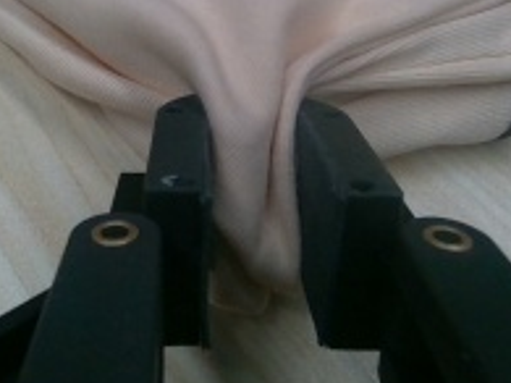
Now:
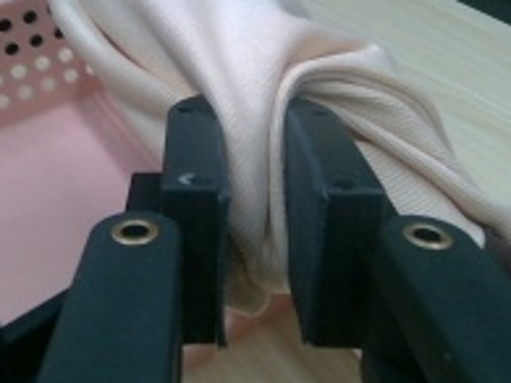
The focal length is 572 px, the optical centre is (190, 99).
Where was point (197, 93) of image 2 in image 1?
moved
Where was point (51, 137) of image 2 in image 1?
out of view
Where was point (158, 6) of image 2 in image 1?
moved
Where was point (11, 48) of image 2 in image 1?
out of view
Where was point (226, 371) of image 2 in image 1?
out of view
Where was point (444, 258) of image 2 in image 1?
on the gripper
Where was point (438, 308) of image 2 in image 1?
on the gripper
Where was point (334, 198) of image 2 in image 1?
on the gripper
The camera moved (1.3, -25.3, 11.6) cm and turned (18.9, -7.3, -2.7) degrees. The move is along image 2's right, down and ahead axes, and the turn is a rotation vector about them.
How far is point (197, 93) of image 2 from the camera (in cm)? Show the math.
In image 1: it moved, so can't triangulate
Estimated depth ≈ 10.0 cm
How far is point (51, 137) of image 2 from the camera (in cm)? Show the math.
In image 1: out of view, so can't triangulate
Estimated depth ≈ 34.3 cm
